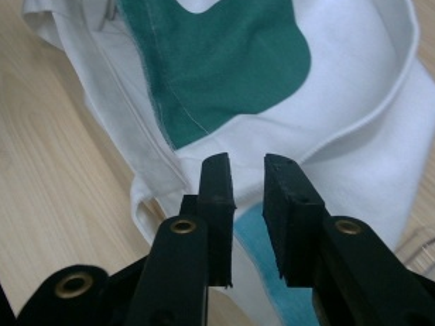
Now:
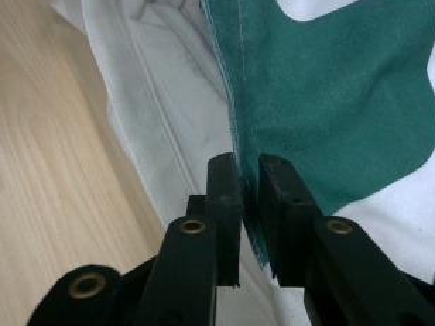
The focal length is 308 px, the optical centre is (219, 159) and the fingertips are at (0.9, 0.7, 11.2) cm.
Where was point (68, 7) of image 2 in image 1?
[50, 34]
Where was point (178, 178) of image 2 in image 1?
[141, 136]
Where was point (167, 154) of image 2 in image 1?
[129, 118]
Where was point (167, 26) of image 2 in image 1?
[121, 32]
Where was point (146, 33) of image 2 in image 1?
[106, 39]
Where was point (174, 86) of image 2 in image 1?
[130, 72]
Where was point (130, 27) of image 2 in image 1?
[94, 37]
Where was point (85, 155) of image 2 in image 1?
[71, 134]
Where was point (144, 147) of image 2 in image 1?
[111, 115]
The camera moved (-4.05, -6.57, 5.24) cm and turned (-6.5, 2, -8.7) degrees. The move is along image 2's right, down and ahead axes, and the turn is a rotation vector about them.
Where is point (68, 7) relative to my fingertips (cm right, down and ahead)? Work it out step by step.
Same point in image 1: (50, 34)
Lens distortion: small
With the camera's turn undone = (50, 34) rotated by (6.5, -2, 8.7) degrees = (50, -39)
Shift in y = -39 - 7 = -46 px
Pixels from centre = -39 - 159 = -198 px
Depth = (focal length · move down - pixels from centre · move ahead) / shift = (308 · (-6.57) - (-198) · 5.24) / (-46) = (-2023.56 - (-1037.52)) / (-46) = -986.04 / (-46) = 21.4 cm
Right of the camera ≈ -10.6 cm
Down from the camera ≈ -10.6 cm
From the fingertips = (right, down, depth) - fingertips = (-10.6, -10.6, 21.4) - (0.9, 0.7, 11.2) = (-11.5, -11.3, 10.2) cm
Would closing now pinch that exact spot? no
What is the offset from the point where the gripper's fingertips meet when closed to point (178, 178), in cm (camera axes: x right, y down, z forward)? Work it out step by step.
Same point in image 1: (141, 136)
Lens distortion: small
With the camera's turn undone = (141, 136) rotated by (6.5, -2, 8.7) degrees = (135, 87)
Shift in y = 87 - 178 = -91 px
Pixels from centre = 87 - 159 = -72 px
Depth = (focal length · move down - pixels from centre · move ahead) / shift = (308 · (-6.57) - (-72) · 5.24) / (-91) = (-2023.56 - (-377.28)) / (-91) = -1646.28 / (-91) = 18.1 cm
Right of the camera = (x - centre x) · depth / focal length = (178 - 219) · 18.1 / 308 = -2.4 cm
Down from the camera = (y - centre y) · depth / focal length = (178 - 159) · 18.1 / 308 = 1.1 cm
From the fingertips = (right, down, depth) - fingertips = (-2.4, 1.1, 18.1) - (0.9, 0.7, 11.2) = (-3.3, 0.4, 6.9) cm
Would closing now pinch that exact spot? no
